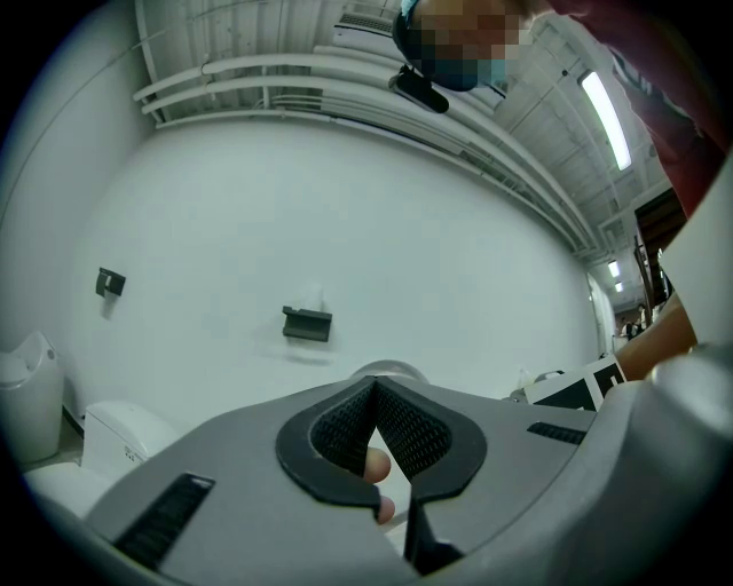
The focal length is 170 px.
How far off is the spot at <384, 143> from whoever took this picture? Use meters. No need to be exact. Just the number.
1.09

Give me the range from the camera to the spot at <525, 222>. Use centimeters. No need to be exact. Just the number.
143

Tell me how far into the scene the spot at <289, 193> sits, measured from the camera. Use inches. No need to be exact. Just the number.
29

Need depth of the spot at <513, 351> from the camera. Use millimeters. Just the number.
839

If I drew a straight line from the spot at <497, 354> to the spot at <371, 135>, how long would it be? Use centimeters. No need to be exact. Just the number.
175

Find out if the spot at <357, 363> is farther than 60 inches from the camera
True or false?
false

